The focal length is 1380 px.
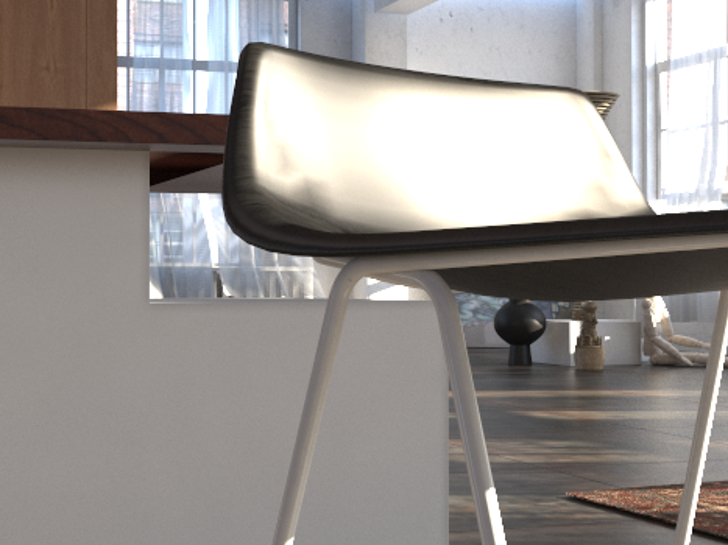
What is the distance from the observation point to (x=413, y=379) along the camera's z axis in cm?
243

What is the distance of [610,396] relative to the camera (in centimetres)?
852

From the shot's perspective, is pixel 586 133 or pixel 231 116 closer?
pixel 231 116

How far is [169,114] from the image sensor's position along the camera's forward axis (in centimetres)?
215

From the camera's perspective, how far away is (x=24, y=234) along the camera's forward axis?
7.16 feet

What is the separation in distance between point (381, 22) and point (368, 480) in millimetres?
12302

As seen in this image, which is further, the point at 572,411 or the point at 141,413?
the point at 572,411

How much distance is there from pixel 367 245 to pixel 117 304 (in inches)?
65.3

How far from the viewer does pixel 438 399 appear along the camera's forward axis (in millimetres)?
2443

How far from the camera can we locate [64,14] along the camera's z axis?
169 inches

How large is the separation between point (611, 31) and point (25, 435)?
536 inches

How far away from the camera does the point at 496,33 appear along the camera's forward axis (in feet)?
50.0

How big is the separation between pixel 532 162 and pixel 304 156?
211 millimetres

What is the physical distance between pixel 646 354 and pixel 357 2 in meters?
5.07

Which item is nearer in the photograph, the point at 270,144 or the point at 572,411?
the point at 270,144

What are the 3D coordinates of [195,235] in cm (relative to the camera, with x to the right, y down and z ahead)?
(-165, -36, 1342)

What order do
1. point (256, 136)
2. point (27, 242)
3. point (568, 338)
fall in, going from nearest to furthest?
point (256, 136) → point (27, 242) → point (568, 338)

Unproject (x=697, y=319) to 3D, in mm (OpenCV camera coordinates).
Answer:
(3190, 455, 13496)

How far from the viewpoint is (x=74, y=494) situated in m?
2.21

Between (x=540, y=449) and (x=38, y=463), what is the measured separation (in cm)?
384

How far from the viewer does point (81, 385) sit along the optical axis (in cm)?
222

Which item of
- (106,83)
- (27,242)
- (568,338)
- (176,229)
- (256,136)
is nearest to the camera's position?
(256,136)

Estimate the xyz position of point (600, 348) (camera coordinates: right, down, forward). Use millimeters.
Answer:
(1859, 595, 11032)
